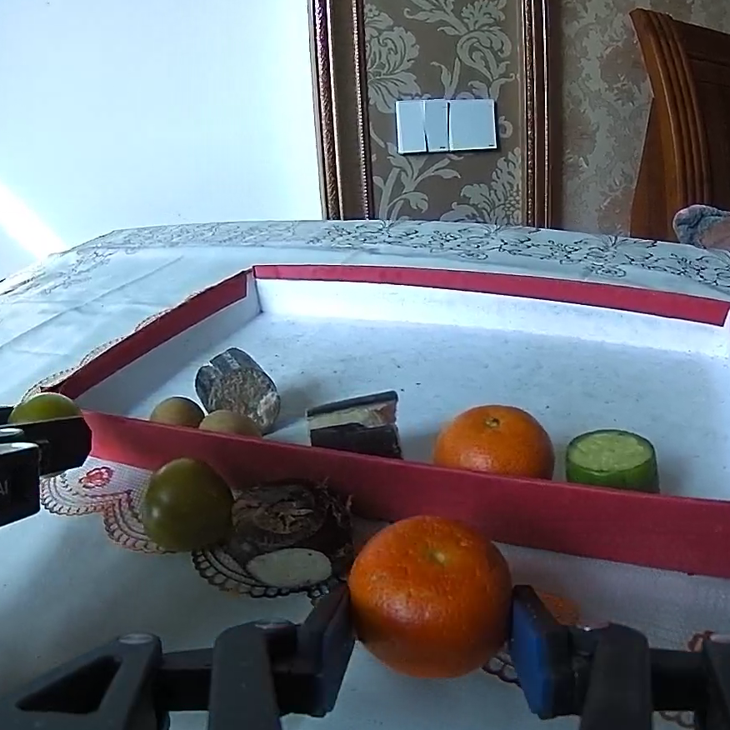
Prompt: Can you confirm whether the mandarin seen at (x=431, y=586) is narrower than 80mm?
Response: yes

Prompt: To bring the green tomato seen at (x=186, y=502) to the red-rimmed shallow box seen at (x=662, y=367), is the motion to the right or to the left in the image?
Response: right

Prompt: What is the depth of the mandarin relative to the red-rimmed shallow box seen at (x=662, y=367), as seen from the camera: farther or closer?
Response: closer

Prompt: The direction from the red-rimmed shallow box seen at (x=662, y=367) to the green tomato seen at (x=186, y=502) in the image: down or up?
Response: down

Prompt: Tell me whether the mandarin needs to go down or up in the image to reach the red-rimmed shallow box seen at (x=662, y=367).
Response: up

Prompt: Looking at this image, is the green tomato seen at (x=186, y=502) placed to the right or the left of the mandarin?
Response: left

